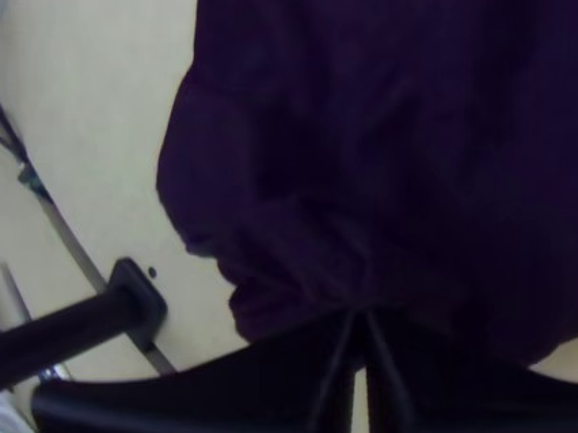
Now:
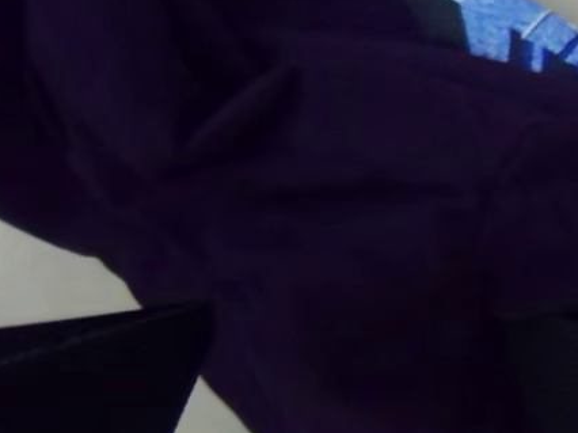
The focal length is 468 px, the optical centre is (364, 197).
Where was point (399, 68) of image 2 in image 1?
out of view
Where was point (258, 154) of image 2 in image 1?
out of view
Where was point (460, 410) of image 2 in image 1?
out of view
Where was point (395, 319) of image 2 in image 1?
out of view
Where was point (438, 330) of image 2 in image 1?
out of view
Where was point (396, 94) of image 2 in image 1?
out of view
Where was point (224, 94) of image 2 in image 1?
out of view
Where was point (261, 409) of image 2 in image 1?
out of view
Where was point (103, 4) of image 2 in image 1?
out of view
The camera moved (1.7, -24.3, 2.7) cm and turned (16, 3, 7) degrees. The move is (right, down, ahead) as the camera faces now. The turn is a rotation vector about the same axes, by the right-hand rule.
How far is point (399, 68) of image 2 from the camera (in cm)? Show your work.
Match in image 1: out of view, so can't triangulate
Depth by eye: about 11.9 cm
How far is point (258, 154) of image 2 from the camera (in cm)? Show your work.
Match in image 1: out of view, so can't triangulate
Depth by eye: about 13.5 cm
